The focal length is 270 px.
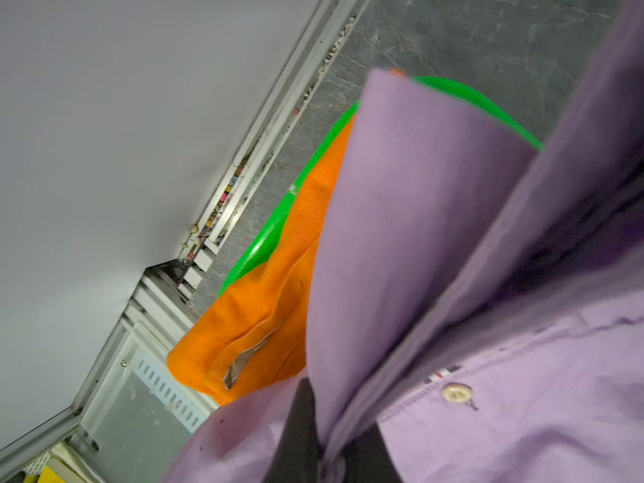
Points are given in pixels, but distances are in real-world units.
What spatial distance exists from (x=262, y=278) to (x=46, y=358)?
33.3 centimetres

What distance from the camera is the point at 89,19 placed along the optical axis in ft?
0.49

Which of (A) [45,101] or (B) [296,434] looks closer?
(B) [296,434]

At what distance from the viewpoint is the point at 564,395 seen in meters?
0.12

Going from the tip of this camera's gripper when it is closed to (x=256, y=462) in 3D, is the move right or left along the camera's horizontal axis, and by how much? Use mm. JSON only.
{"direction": "left", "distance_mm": 36}

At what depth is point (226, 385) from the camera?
192 millimetres

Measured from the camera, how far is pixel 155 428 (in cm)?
39.7

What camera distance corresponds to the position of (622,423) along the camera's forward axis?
0.11 m

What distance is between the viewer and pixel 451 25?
240 mm

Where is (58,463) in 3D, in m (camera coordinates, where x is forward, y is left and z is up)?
(0.441, 0.429, -0.338)

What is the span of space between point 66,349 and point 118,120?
1.009 ft

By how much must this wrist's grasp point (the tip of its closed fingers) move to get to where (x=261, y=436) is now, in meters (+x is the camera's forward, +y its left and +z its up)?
(0.054, 0.033, -0.051)

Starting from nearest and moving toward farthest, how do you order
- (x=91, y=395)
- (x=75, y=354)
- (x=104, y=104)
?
(x=104, y=104) < (x=75, y=354) < (x=91, y=395)

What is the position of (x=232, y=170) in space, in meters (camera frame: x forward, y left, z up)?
(0.323, 0.107, 0.080)

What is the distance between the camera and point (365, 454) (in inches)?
2.44

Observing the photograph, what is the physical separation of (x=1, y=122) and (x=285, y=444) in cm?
21.3

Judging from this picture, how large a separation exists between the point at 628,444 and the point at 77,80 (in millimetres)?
327

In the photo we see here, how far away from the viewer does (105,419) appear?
42.3 cm

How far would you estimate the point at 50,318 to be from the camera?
28.0 centimetres

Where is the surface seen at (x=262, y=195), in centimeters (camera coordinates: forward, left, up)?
(30.8, 6.8, 4.9)

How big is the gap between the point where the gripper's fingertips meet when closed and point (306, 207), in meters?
0.10

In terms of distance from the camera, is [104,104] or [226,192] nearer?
[104,104]

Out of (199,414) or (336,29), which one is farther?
(199,414)

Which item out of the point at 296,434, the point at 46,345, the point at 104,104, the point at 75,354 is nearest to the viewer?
the point at 296,434

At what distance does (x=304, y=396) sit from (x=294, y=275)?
4.10 inches

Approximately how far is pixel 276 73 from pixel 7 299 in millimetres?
306

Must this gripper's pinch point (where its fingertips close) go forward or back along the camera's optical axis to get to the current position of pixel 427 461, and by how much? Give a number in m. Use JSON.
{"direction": "forward", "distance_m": 0.046}
